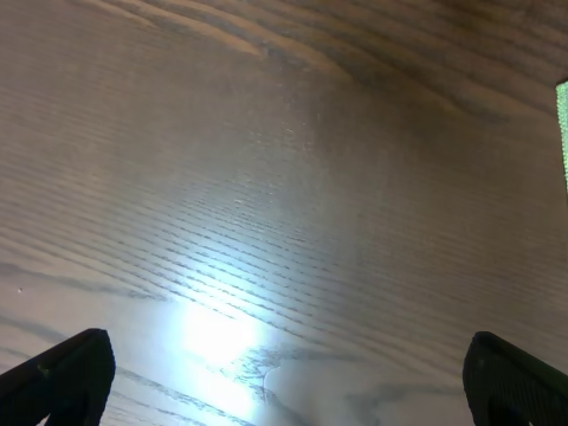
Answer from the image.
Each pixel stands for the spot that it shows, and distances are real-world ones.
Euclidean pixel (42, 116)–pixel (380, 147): 23.3 cm.
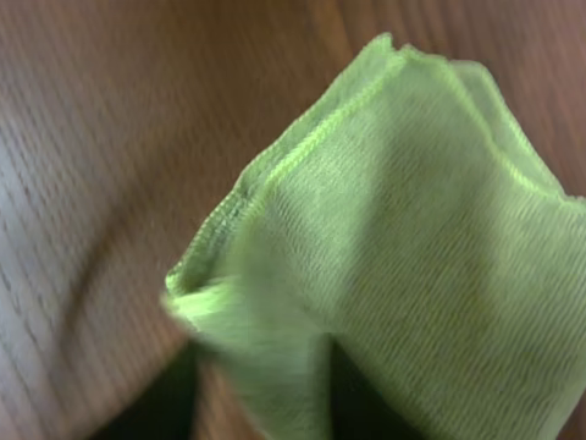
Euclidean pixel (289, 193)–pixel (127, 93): 6.9 cm.
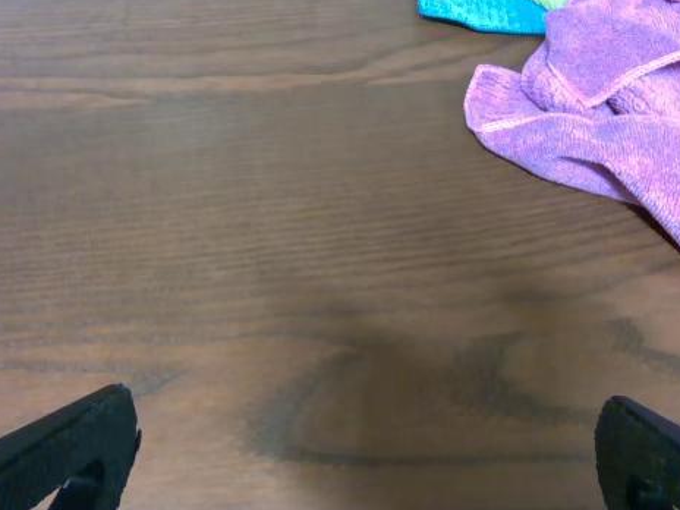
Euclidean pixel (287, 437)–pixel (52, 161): 21.4 cm.
